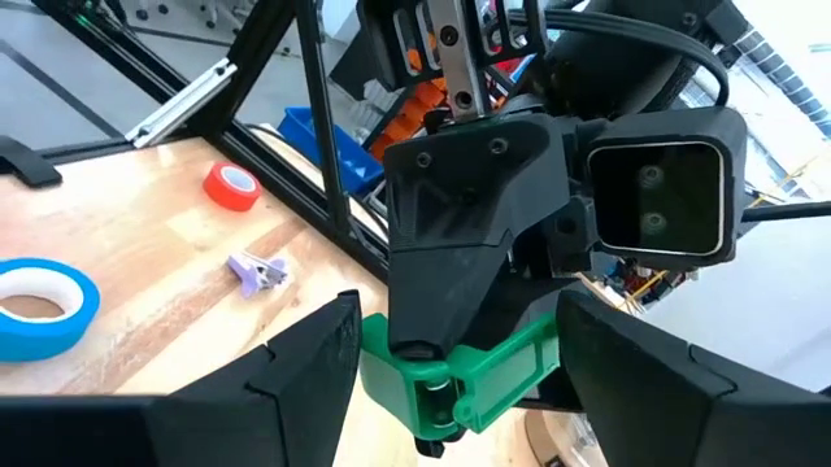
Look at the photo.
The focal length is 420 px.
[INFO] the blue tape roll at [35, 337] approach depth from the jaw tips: 0.102 m
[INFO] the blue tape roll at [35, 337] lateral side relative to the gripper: Left
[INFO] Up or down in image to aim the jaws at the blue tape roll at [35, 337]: Down
